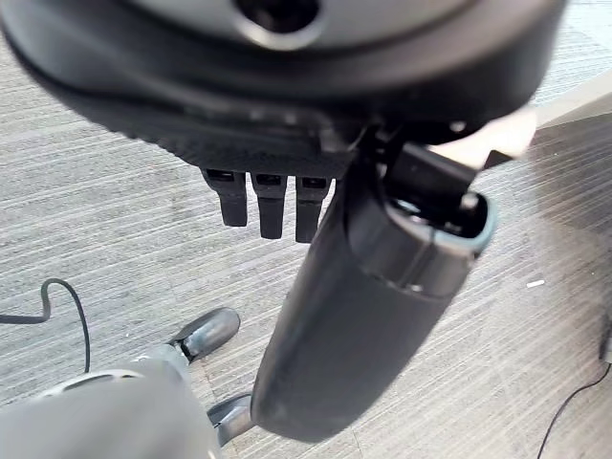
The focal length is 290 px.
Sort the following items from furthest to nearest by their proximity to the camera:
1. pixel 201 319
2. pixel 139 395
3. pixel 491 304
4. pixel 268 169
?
pixel 491 304 → pixel 201 319 → pixel 139 395 → pixel 268 169

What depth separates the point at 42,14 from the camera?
1.52 inches

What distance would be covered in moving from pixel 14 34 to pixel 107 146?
25.70 inches

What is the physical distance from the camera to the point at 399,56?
42mm

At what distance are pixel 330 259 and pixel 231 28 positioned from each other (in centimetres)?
4.3

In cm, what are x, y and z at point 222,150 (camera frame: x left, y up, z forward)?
(2.4, 2.3, 7.2)

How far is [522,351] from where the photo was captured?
2.555ft

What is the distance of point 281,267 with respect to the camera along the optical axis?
62.0 cm

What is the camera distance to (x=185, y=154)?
76 millimetres

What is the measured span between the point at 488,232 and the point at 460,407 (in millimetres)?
830

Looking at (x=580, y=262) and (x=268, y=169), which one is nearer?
(x=268, y=169)

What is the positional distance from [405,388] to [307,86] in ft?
2.494

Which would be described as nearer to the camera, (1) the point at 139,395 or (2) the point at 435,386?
(1) the point at 139,395

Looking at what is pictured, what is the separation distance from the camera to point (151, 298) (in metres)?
0.546

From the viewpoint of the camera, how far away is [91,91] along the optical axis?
4.6cm

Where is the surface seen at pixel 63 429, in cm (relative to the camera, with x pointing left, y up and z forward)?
(14.2, -10.4, 15.7)

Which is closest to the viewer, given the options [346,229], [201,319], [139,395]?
[346,229]

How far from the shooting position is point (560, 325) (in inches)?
32.68

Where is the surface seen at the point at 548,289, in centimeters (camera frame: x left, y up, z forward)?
(-66.3, -13.9, 83.5)

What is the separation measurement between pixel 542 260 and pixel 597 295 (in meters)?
0.245

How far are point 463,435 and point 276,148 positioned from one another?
2.891ft

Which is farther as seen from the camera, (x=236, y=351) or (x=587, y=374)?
(x=587, y=374)

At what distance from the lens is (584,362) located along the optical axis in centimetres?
84.0
